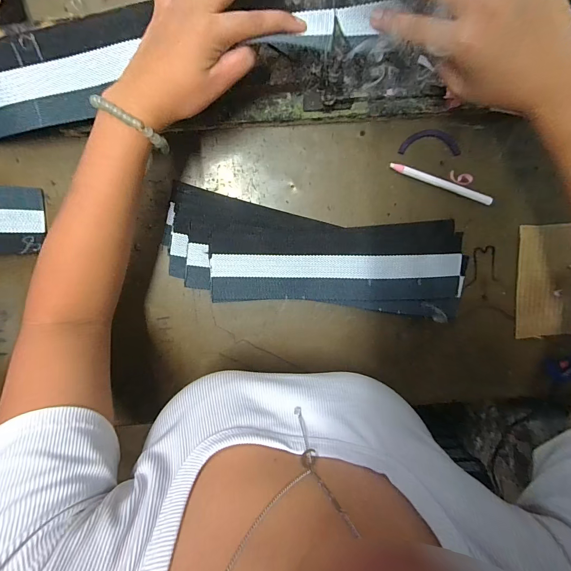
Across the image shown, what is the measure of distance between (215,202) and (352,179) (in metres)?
0.157

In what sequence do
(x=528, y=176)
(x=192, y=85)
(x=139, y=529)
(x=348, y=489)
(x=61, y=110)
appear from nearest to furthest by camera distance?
(x=139, y=529), (x=348, y=489), (x=192, y=85), (x=61, y=110), (x=528, y=176)

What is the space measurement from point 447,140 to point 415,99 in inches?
2.41

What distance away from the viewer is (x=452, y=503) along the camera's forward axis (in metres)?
0.209

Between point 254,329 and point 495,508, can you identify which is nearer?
point 495,508

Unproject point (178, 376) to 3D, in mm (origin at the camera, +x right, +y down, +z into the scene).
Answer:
(-131, 111, 404)

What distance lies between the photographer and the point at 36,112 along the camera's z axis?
31.6 cm

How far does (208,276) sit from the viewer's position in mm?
371

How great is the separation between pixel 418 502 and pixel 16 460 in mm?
250

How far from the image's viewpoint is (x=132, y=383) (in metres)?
0.394

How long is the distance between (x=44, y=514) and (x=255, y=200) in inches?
12.26

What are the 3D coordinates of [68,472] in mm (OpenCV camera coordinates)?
(-134, 115, 204)

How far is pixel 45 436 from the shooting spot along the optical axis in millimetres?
212

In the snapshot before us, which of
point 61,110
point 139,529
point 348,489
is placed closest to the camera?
point 139,529

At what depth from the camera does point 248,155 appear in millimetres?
369

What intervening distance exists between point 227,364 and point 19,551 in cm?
25.3

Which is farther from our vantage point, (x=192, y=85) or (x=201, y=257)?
(x=201, y=257)

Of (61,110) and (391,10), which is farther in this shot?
(61,110)

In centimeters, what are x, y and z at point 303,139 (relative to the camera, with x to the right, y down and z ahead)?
(2.0, -16.3, 36.7)

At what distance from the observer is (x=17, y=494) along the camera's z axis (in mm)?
185

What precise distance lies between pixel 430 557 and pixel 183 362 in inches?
12.08

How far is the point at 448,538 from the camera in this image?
0.630 feet

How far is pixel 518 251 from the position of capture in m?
0.387
